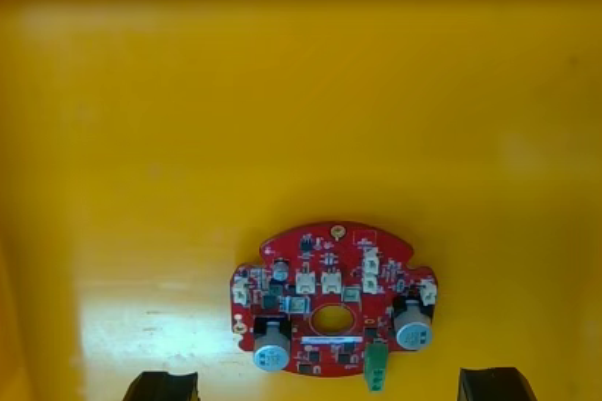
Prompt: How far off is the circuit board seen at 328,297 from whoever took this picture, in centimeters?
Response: Depth: 25.6 centimeters.

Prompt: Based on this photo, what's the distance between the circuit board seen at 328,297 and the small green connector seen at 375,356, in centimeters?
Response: About 3.9 centimeters apart.

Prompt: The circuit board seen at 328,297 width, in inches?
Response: I'd estimate 3.5 inches.

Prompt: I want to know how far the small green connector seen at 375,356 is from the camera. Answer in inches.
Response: It's roughly 10.5 inches from the lens.

